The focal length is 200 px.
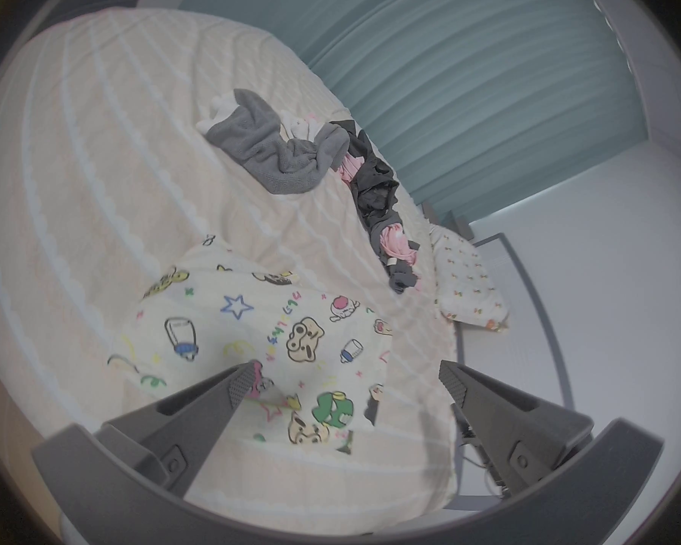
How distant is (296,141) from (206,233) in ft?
0.891

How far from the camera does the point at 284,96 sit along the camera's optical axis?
0.456 metres

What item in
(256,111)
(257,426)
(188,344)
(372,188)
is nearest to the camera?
(188,344)

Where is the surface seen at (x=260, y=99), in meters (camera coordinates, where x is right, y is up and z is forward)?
(-0.155, 0.328, 0.280)

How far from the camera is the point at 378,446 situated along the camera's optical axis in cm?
27.5

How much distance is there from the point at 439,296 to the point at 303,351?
2.366 ft

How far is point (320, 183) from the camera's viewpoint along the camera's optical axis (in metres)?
0.423

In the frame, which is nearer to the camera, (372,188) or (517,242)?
(372,188)

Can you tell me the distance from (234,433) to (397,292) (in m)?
0.467

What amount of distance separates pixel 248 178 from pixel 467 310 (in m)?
0.890

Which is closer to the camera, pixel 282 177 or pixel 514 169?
pixel 282 177

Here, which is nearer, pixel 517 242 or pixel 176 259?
pixel 176 259

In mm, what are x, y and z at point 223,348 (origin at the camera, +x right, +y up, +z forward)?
(-99, -64, 145)

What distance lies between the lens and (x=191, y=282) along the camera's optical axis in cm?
14.5

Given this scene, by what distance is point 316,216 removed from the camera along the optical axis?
1.219 feet

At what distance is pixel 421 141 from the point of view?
3.719 feet

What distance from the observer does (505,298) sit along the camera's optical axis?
0.824 metres

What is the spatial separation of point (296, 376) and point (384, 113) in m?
1.492

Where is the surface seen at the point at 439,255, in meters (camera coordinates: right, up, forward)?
(0.506, 0.086, 0.941)

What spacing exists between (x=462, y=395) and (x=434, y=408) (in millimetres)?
578

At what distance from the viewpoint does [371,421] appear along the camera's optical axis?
19.9 centimetres

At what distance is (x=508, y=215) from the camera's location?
117.4cm

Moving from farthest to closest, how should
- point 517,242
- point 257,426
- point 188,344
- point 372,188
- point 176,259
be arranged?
point 517,242 → point 372,188 → point 176,259 → point 257,426 → point 188,344
